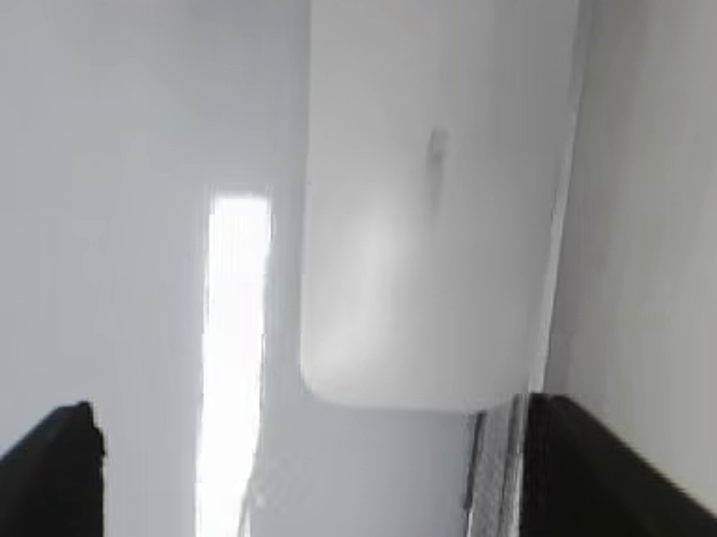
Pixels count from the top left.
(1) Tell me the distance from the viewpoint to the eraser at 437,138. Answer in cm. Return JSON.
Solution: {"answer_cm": 22.8}
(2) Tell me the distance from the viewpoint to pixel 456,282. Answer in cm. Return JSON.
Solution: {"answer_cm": 23.5}
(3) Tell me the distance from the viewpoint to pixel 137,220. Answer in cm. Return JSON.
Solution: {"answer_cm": 25.3}
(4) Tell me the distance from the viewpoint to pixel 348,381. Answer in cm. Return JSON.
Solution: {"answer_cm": 24.0}
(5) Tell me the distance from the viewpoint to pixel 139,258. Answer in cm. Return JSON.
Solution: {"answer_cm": 25.6}
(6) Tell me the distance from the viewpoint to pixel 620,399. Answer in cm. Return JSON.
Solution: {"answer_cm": 28.0}
